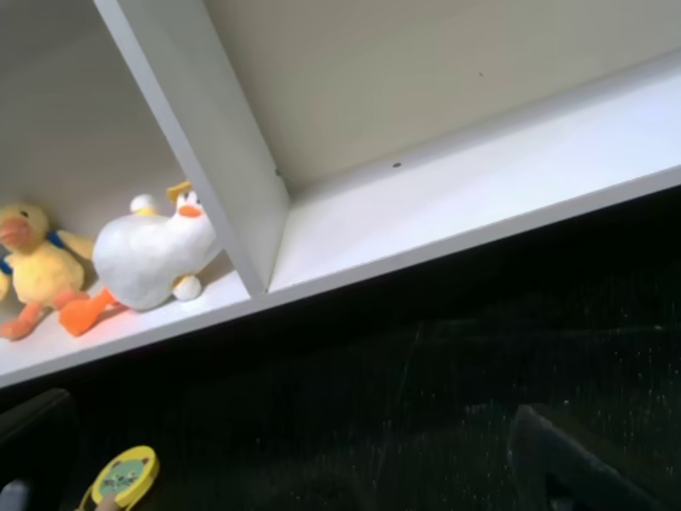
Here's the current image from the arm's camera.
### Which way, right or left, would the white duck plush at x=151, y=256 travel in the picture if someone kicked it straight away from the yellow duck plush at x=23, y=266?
Right.

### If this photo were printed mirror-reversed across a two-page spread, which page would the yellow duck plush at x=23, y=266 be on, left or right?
Right.

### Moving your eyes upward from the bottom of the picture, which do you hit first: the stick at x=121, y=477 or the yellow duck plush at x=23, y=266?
The stick.

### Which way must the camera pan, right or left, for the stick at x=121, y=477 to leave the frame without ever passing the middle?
Right.

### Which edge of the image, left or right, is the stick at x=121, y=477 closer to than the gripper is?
Left.

